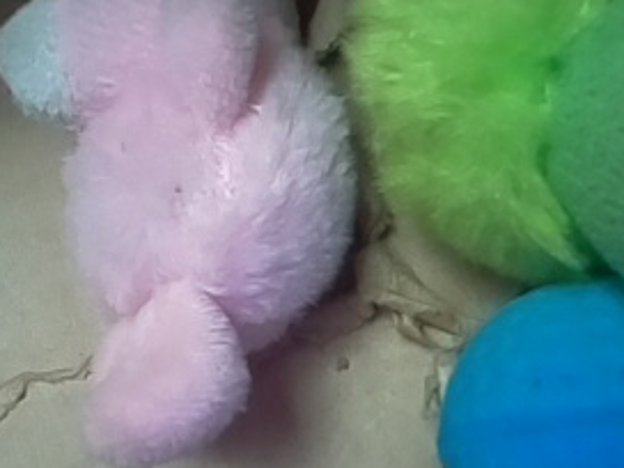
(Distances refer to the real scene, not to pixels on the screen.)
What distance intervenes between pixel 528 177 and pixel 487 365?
22 millimetres

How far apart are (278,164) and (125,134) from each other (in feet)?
0.063

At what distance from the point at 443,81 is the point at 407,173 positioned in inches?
0.48

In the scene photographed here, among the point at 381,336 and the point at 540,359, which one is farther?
the point at 381,336

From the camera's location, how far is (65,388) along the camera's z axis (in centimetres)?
12.0

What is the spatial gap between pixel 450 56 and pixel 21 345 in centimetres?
8.2

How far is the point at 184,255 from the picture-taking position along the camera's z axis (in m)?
0.089

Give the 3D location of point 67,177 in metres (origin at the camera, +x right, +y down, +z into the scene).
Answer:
(-0.032, -0.007, 0.101)

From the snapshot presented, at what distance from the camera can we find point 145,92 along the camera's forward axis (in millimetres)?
93

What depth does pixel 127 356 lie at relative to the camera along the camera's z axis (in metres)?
0.090

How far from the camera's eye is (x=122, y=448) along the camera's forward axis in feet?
0.292

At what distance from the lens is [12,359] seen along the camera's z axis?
0.123m

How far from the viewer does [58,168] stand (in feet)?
0.427

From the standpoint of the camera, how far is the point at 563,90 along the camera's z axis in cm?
7.7

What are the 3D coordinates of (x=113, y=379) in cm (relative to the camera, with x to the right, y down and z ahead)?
(-2.4, 1.7, 9.1)

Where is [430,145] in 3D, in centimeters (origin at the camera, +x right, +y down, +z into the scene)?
(1.3, -1.0, 8.7)

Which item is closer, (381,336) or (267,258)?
(267,258)

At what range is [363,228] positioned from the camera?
11.3cm

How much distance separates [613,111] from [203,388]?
0.171ft

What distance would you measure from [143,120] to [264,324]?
0.093 feet
